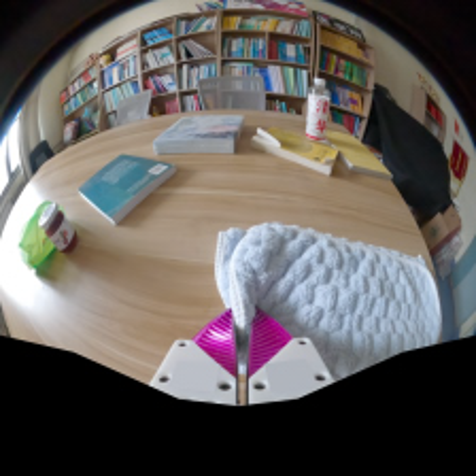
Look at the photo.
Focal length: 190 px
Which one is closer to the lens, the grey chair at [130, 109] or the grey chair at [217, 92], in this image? The grey chair at [217, 92]
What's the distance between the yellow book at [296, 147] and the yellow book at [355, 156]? 20.1 cm
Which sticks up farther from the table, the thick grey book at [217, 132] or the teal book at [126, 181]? The thick grey book
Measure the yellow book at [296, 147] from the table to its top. 4.4 cm
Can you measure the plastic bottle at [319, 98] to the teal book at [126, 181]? 51.1 cm
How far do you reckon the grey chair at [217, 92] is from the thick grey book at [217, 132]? 85.8 cm
